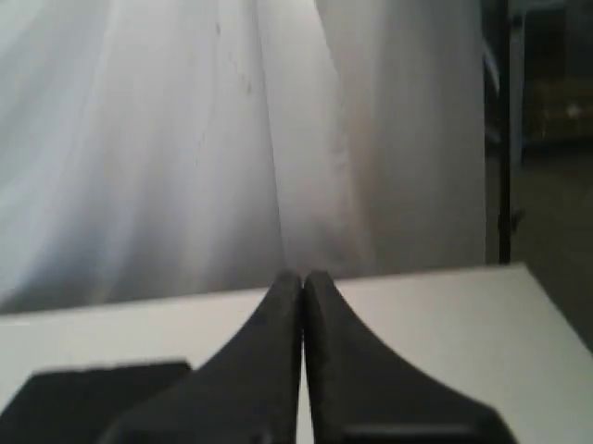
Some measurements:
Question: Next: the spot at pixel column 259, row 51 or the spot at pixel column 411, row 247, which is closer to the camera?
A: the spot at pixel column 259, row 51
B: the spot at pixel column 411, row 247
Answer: A

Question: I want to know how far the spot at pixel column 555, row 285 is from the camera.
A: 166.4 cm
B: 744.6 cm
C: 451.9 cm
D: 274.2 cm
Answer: A

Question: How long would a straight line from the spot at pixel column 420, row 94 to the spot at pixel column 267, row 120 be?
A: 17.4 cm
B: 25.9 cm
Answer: B

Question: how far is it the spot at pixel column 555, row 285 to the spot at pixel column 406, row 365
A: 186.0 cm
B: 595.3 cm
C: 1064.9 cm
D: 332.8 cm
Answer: A

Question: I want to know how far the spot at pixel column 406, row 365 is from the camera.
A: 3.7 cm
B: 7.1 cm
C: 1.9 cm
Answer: B

